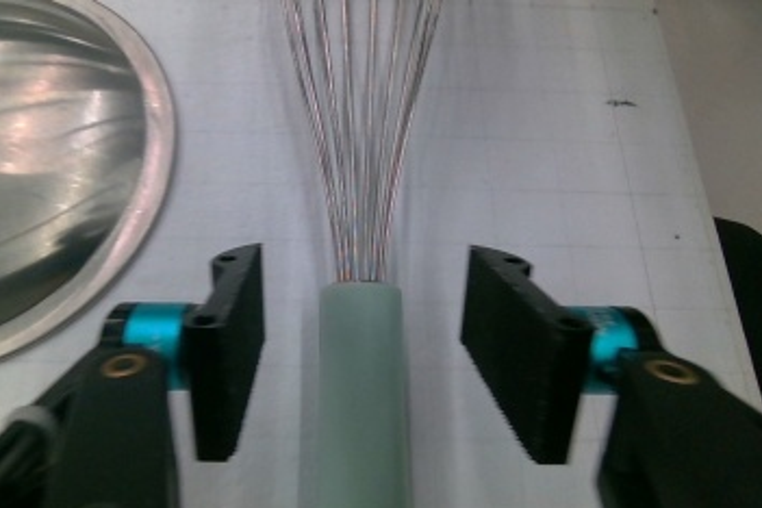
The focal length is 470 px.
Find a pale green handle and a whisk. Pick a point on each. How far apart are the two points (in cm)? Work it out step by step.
Pale green handle: pixel (365, 476), depth ≈ 11.2 cm
Whisk: pixel (359, 40), depth ≈ 17.8 cm
Gap across the image ≈ 13.5 cm
Depth gap = 17.8 − 11.2 = 6.6 cm
Distance = √(gap across the image² + depth gap²) = √(13.5² + 6.6²) = 15.0 cm
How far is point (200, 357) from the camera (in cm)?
7.3
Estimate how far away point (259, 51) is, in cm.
17.5
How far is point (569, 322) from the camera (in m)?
0.072
